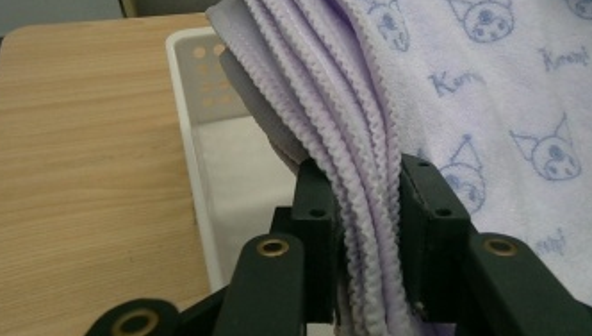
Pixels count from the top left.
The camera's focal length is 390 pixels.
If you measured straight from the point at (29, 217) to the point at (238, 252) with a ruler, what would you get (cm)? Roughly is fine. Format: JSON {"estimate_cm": 15}
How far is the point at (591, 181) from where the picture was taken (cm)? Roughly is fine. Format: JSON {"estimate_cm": 13}
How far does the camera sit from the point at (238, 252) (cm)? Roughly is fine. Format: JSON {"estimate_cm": 27}
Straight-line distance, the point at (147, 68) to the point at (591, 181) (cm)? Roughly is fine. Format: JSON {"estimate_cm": 37}
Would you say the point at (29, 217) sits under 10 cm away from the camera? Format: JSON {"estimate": false}
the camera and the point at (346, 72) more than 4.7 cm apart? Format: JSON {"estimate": true}
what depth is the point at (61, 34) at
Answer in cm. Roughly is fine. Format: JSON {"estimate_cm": 42}
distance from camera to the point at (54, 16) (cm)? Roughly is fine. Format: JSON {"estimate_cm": 124}
